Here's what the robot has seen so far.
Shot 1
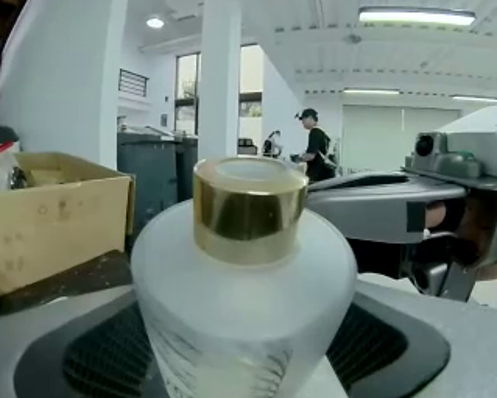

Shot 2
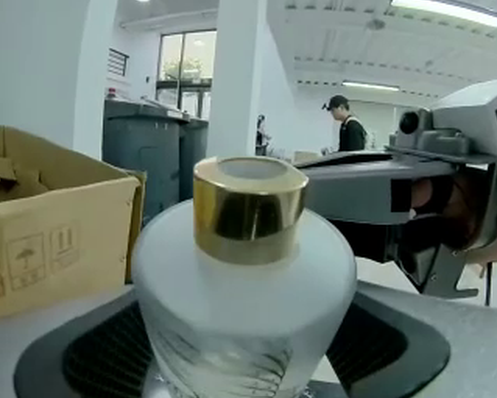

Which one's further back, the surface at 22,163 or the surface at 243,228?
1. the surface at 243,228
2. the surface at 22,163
2
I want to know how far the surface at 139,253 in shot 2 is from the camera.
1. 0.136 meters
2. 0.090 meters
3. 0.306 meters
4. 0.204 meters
2
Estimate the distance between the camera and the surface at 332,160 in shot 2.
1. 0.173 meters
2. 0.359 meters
1
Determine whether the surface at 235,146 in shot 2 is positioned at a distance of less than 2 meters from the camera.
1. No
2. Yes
2
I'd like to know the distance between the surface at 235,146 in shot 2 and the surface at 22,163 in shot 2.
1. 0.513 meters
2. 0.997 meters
2
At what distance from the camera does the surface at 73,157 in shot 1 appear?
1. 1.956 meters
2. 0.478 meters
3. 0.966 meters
3
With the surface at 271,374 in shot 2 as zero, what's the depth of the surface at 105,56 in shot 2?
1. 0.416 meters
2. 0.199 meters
1
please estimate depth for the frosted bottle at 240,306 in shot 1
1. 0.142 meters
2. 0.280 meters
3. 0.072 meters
3
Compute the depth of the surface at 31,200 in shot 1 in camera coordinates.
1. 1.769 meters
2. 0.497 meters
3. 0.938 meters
2
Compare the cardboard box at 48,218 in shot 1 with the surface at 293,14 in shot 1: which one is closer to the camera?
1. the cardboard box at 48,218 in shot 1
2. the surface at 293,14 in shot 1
1
